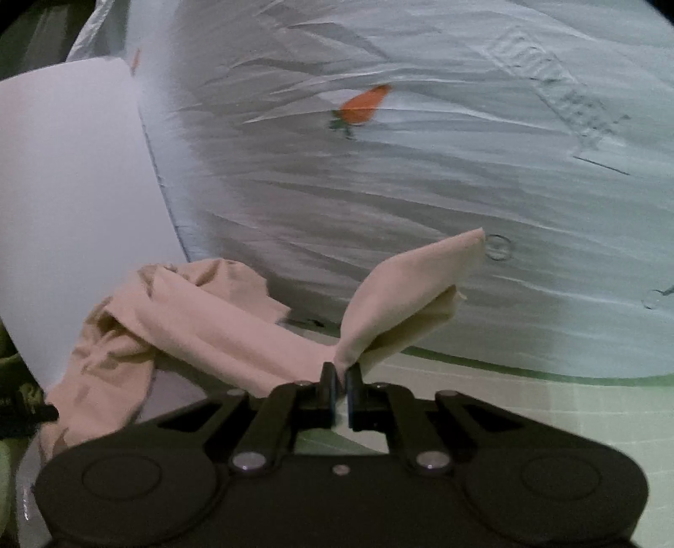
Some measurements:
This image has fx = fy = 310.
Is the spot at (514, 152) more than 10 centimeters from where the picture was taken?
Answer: Yep.
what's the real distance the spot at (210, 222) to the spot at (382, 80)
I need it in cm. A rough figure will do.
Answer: Around 34 centimeters.
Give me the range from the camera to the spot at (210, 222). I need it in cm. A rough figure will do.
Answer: Around 45 centimeters.
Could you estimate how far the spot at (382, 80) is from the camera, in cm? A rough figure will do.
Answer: Around 22 centimeters.
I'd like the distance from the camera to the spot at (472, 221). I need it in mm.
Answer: Around 257 millimeters.
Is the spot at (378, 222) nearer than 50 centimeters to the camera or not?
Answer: Yep.
